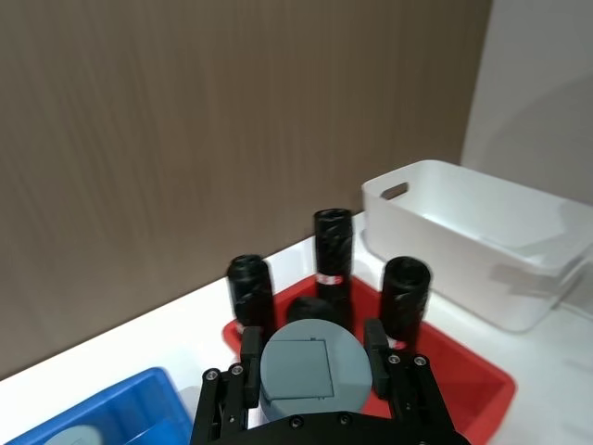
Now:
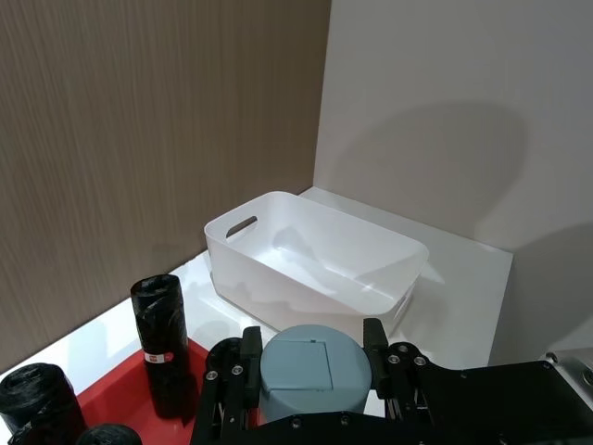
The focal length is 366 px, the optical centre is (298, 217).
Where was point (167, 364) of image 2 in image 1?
[336, 287]
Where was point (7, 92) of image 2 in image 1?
[229, 56]
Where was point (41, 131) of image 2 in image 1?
[246, 89]
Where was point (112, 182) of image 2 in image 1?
[289, 138]
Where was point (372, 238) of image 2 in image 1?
[537, 207]
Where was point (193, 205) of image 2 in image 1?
[348, 169]
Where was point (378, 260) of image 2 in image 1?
[541, 232]
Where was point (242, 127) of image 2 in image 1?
[398, 97]
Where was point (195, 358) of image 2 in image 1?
[357, 290]
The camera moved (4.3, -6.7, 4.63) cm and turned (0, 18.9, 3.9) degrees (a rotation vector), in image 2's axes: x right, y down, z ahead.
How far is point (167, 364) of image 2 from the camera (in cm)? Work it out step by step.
Match in image 1: (336, 287)
Lens distortion: small
With the camera's turn undone = (336, 287) rotated by (0, -18.9, -3.9) degrees = (219, 290)
Disparity in y = 290 − 364 = -74 px
Pixels from centre = 290 − 217 = 73 px
Depth = (focal length × move down − pixels from centre × move ahead) / disparity = (366 × (-6.7) − 73 × 4.63) / (-74) = (-2452.2 − 337.99) / (-74) = -2790.19 / (-74) = 37.7 cm
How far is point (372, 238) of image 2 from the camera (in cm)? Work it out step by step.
Match in image 1: (537, 207)
Lens distortion: small
With the camera's turn undone = (537, 207) rotated by (0, -18.9, -3.9) degrees = (390, 198)
Disparity in y = 198 − 238 = -40 px
Pixels from centre = 198 − 217 = -19 px
Depth = (focal length × move down − pixels from centre × move ahead) / disparity = (366 × (-6.7) − (-19) × 4.63) / (-40) = (-2452.2 − (-87.97)) / (-40) = -2364.23 / (-40) = 59.1 cm
